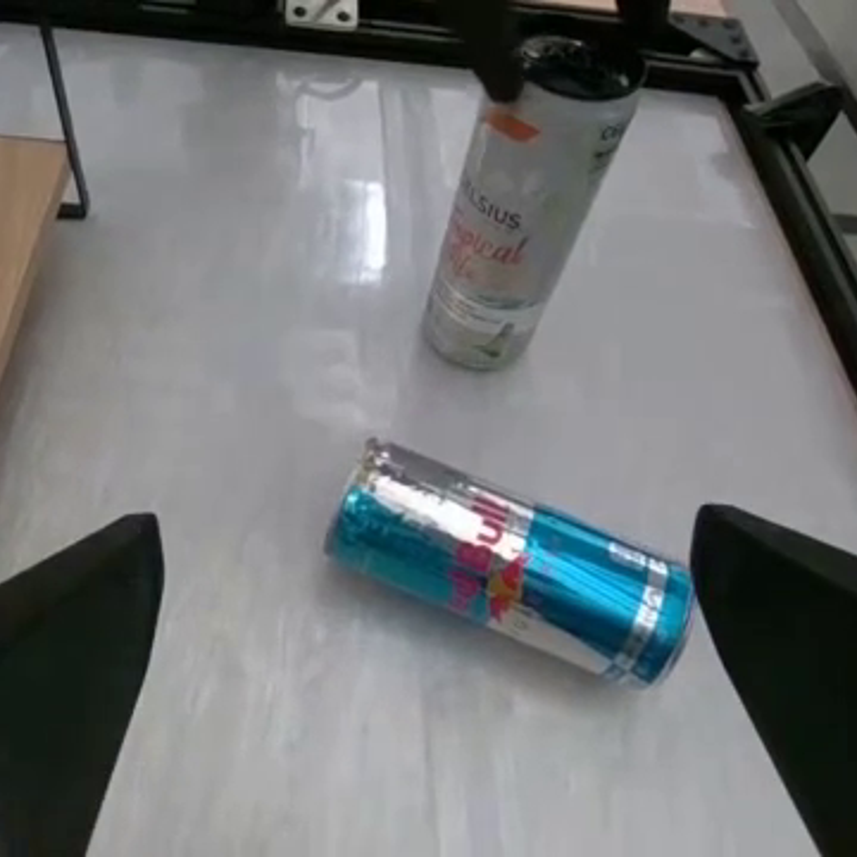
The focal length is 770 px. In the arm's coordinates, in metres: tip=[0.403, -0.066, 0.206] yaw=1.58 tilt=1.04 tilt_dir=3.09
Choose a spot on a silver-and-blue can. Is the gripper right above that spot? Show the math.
Silver-and-blue can: at (439, 534)
Where the gripper would land: (318, 843)
Error right in the picture ≈ 0.040 m
Error up in the picture ≈ 0.097 m
Picture right, in the arm's axes = (cos(yaw), sin(yaw)) = (cos(1.58), sin(1.58)) = (-0.009, 1.000)
Picture up, in the arm's axes = (-sin(yaw), cos(yaw)) = (-1.000, -0.009)
Move = error right × picture right + error up × picture up = 0.040 × (-0.009, 1.000) + 0.097 × (-1.000, -0.009) = (-0.097, 0.039) m
Target = tip + move = (0.403, -0.066) + (-0.097, 0.039) = (0.306, -0.027) m
Distance to move = √((-0.097)² + 0.039²) = 0.105 m
Lined up (within 0.02 m)? 0.105 ≥ 0.02, so no
